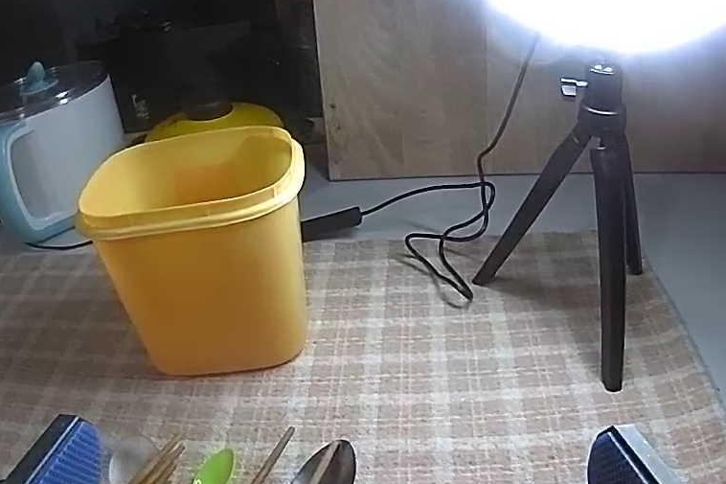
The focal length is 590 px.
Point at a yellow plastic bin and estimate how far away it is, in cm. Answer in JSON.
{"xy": [189, 219], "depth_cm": 32.7}
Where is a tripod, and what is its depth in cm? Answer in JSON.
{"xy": [599, 129], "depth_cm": 34.2}
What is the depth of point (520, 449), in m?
0.334
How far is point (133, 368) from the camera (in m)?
0.425
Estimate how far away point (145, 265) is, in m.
0.345
